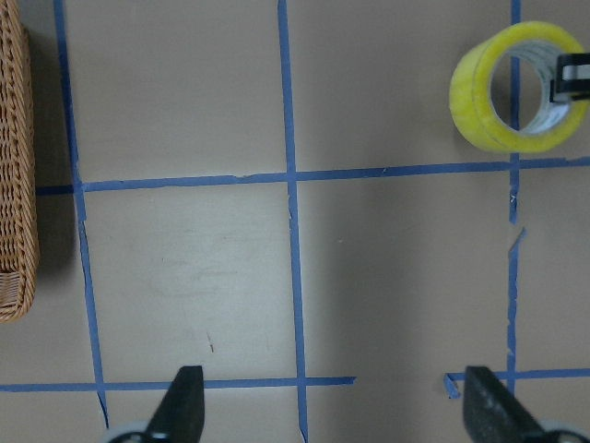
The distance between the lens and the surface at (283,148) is 46.3 centimetres.
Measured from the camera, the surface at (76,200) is 47.8 centimetres away.
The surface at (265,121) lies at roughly 46.0 centimetres from the camera.
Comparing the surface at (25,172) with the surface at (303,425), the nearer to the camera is the surface at (25,172).
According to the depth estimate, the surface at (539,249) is 46.9 centimetres from the camera.
